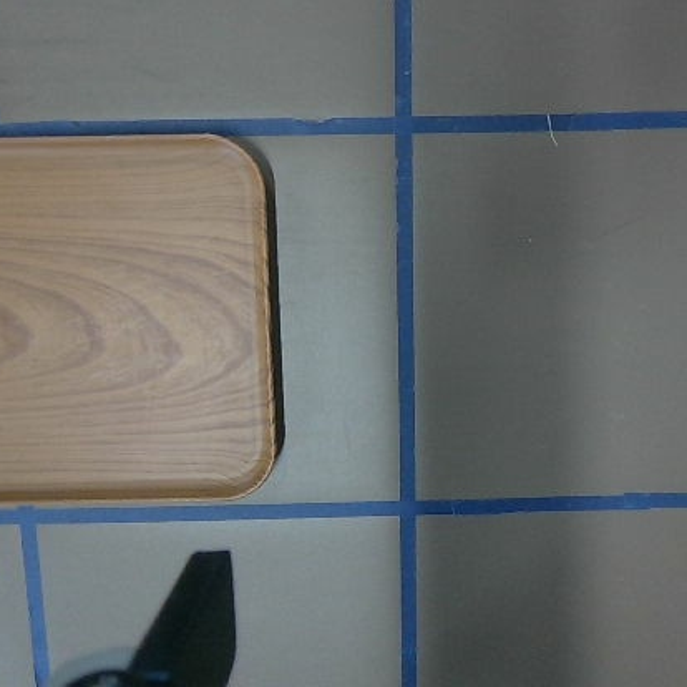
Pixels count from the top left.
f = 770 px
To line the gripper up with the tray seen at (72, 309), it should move 8.4 inches to the left and 0.5 inches up.
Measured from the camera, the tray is 18.3 inches away.
